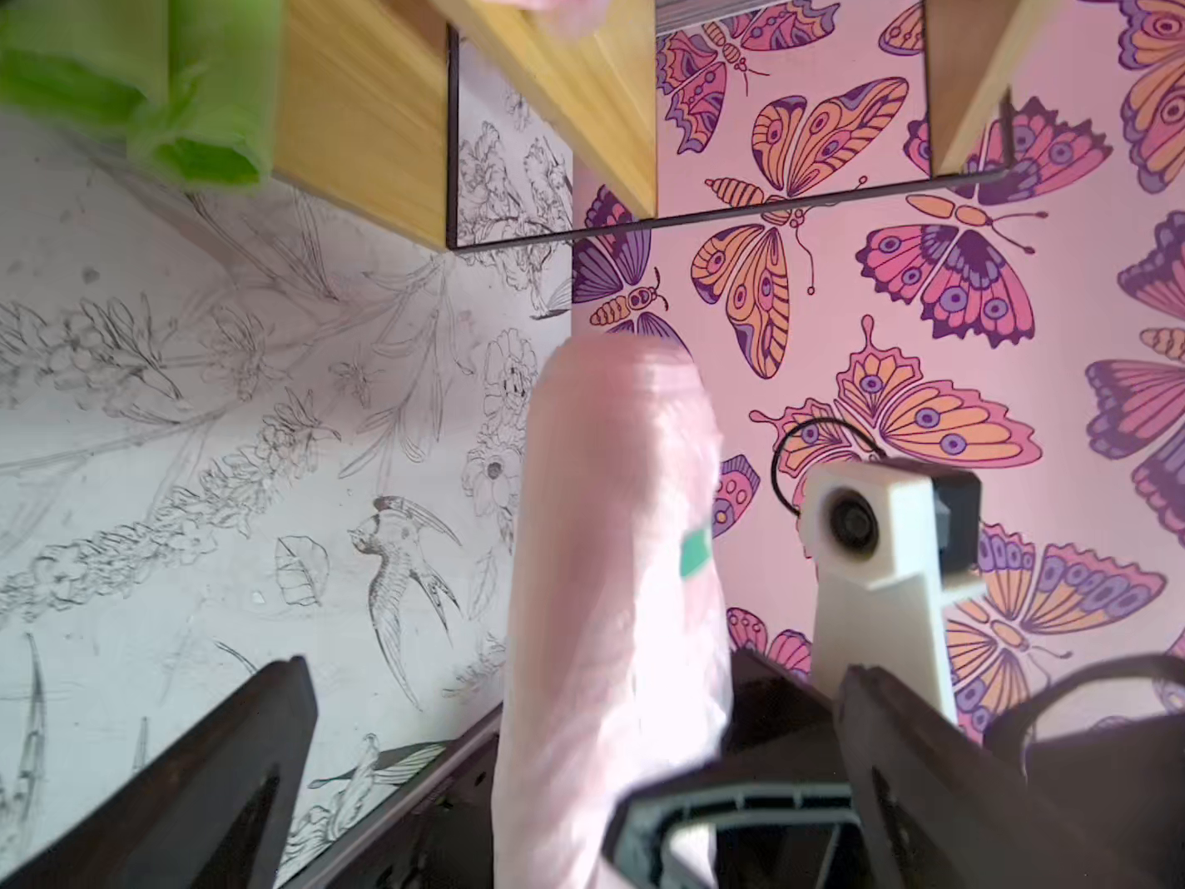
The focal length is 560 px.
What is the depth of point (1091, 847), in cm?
5.9
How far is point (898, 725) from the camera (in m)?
0.080
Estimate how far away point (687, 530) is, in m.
0.120
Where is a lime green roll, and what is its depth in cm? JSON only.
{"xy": [203, 137], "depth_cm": 21.7}
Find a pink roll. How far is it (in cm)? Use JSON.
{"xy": [619, 696], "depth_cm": 11.8}
